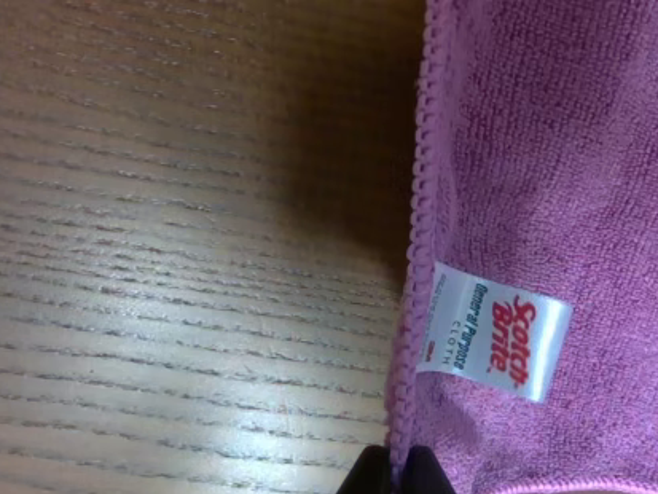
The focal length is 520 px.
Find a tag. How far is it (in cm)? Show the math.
Pixel: (497, 325)
Edge pixels: (480, 382), (504, 286)
Apparent size = sqrt((504 - 480)^2 + (382 - 286)^2) = 99 px
Actual size: about 2.6 cm
Distance = focal length * actual size / apparent size = 520 * 2.6 / 99 = 13.7 cm
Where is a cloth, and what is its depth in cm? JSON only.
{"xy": [657, 166], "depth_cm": 13.0}
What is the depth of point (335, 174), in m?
0.123
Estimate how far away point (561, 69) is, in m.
0.121
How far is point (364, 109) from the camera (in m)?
0.119
